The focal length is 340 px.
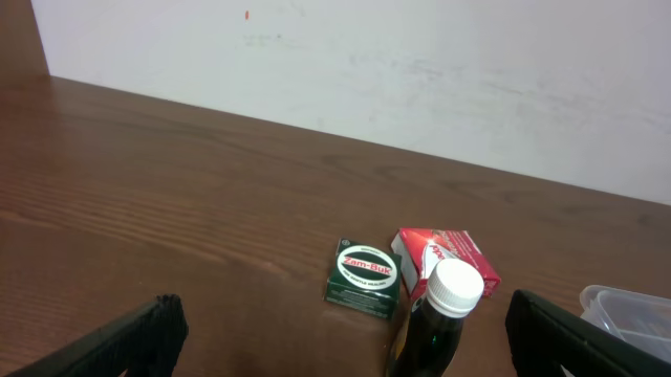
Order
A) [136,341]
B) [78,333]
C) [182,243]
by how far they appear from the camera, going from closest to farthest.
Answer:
[136,341]
[78,333]
[182,243]

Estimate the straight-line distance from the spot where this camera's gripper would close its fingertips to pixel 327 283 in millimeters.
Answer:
203

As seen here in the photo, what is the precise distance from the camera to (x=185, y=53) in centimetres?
55.8

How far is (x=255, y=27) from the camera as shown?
525 millimetres

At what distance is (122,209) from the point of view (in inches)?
13.84

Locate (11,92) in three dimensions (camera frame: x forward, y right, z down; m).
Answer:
(0.526, -0.509, -0.151)

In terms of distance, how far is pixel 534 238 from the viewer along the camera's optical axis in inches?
17.63

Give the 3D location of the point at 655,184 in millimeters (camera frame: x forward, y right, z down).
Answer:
(596, 563, -9)

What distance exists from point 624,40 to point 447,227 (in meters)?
0.386

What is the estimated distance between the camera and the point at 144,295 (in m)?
0.272

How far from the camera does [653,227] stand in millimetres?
537

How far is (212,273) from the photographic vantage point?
303 mm

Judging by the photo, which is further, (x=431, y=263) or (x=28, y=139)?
(x=28, y=139)

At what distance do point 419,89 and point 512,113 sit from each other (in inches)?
6.22

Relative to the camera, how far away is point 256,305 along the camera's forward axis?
0.932 feet

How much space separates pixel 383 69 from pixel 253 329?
1.410 feet

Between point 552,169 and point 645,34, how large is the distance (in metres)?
0.228

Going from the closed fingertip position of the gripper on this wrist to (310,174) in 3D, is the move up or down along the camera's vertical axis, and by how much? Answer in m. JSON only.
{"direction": "up", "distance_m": 0.055}

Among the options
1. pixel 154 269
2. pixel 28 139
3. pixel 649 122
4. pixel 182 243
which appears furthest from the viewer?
pixel 649 122

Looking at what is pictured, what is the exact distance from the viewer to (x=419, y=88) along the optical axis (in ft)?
1.805

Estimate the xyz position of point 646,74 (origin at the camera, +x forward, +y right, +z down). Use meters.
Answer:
(0.508, 0.465, -0.174)

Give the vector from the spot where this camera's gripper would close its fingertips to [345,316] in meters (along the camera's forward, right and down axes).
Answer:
(0.196, 0.008, 0.075)

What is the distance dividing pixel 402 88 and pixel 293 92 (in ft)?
0.594

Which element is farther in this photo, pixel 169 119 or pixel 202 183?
pixel 169 119

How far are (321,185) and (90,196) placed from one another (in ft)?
0.861

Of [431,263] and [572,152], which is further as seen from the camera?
[572,152]

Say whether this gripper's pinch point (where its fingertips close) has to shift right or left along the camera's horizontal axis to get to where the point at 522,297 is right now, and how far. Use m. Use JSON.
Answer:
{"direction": "right", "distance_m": 0.049}
